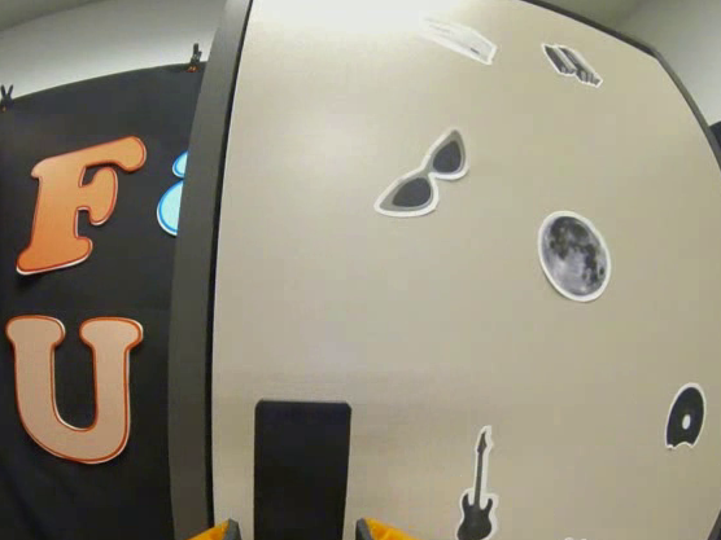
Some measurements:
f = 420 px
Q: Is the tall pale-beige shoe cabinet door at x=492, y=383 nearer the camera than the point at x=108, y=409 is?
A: yep
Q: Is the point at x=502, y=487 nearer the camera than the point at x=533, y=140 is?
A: yep
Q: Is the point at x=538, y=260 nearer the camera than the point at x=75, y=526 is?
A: yep
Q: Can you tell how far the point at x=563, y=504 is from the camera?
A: 15.7 centimeters
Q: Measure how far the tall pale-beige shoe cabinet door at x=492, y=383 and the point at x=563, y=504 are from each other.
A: 8.3 centimeters
